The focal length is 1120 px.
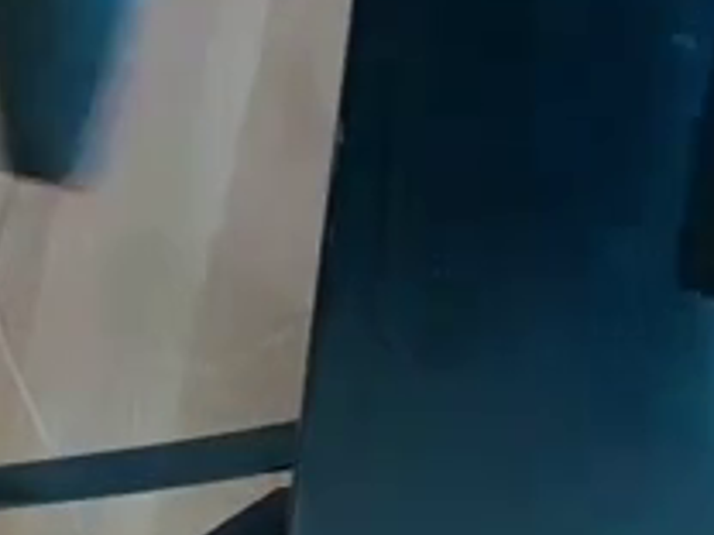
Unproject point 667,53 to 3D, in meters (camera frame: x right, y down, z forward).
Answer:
(0.031, -0.021, 0.109)

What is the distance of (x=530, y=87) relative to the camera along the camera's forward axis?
10.8cm

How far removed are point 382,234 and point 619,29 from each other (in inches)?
1.33

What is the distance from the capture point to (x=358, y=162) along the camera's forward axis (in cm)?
10.4

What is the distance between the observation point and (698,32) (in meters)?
0.110

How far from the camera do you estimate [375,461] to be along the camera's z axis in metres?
0.088

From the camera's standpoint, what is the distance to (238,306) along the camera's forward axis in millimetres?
161

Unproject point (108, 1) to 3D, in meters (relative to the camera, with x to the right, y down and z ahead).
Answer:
(-0.018, -0.020, 0.087)

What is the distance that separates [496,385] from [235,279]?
0.256 ft

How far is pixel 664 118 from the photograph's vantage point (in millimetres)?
105

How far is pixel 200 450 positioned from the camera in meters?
0.149

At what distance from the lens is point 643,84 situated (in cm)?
10.7

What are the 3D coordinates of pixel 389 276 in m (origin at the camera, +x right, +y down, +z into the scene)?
(0.003, 0.001, 0.097)

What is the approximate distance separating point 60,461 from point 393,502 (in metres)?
0.077

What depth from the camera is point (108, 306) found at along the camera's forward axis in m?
0.163

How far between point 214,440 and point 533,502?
7.3 centimetres
